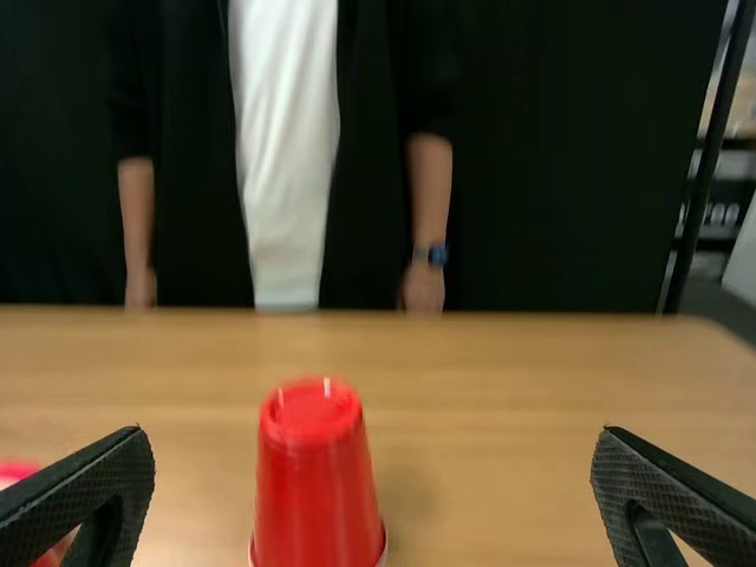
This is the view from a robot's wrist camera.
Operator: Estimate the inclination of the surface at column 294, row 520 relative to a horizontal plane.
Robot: 82°
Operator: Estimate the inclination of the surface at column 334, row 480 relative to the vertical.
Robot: 8°
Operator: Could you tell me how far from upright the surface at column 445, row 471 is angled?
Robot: 90°
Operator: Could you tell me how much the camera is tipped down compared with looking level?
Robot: 22°
